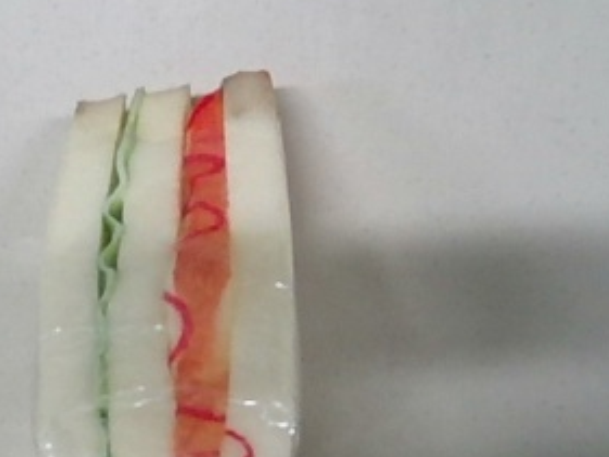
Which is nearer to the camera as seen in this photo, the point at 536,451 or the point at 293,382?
the point at 293,382

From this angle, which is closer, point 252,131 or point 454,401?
point 252,131

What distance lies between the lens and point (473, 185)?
207mm

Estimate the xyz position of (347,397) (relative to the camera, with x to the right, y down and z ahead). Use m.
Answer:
(0.011, 0.043, 0.213)

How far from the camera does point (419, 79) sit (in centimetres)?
20.5

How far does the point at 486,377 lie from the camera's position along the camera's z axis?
21.2 cm

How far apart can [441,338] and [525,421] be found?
3.0cm

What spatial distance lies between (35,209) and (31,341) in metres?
0.035

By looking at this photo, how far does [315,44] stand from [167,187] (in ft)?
0.206

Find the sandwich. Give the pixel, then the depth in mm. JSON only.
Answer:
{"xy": [172, 349], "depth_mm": 142}

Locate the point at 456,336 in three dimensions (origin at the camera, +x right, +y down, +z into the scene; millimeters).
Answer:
(37, 27, 211)

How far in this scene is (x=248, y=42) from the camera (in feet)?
0.669

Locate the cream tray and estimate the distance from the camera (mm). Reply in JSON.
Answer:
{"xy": [568, 111], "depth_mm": 205}

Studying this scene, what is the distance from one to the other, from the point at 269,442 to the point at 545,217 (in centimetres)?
10.0

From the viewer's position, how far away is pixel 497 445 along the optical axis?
0.214 m

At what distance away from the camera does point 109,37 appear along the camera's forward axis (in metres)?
0.204

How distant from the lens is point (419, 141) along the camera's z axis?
0.206 meters

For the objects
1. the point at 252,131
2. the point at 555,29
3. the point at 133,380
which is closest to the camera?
the point at 133,380

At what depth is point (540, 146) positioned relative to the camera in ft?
0.676
